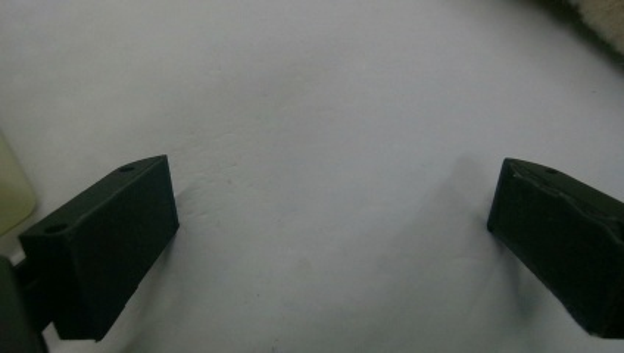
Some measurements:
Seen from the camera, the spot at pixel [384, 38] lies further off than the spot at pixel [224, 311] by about 1.7 inches.
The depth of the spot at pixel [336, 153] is 4.2 inches.
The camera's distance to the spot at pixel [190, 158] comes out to 4.1 inches.
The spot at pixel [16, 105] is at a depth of 4.4 inches.
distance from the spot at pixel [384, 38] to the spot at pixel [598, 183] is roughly 3.6 inches
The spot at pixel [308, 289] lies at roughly 3.5 inches from the camera.
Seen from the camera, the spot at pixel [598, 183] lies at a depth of 4.1 inches.
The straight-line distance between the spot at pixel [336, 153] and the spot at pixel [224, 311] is 2.3 inches.
